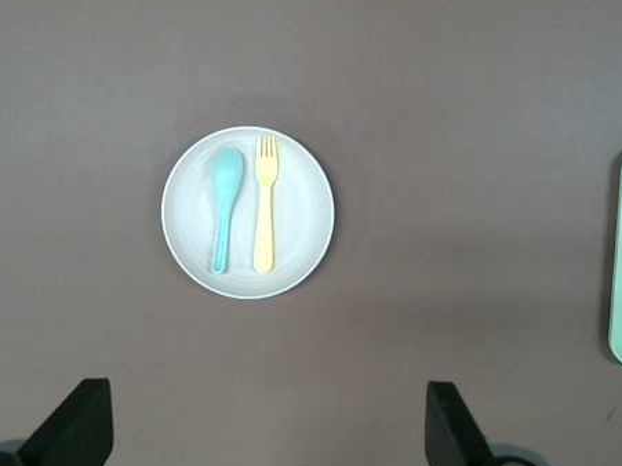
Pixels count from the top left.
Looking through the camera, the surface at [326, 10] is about 0.606 metres away.
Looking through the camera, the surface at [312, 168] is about 0.618 metres away.
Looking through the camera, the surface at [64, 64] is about 0.613 metres away.
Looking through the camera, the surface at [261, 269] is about 0.635 metres away.
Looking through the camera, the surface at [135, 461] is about 0.667 metres away.
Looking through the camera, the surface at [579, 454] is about 0.666 metres away.
